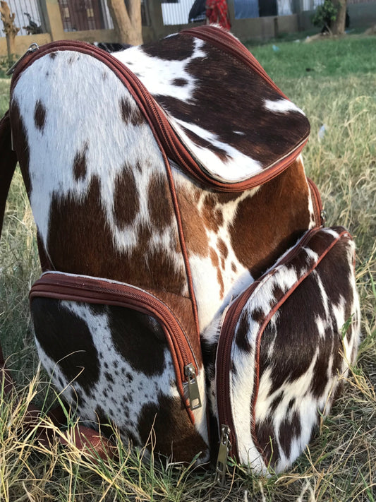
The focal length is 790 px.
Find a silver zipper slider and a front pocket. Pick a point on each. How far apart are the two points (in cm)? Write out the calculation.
Silver zipper slider: at (223, 455), depth: about 56.7 cm
Front pocket: at (285, 352), depth: about 56.7 cm
Difference across the image: about 8.6 cm
Depth difference = 56.7 - 56.7 = 0.0 cm
Distance = sqrt(difference across the image^2 + depth difference^2) = sqrt(8.6^2 + 0.0^2) = 8.6 cm
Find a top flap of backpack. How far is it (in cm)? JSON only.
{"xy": [220, 106], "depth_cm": 63.2}
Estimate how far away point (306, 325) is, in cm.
58.8
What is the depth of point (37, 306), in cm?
58.9
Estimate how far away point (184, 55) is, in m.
0.679
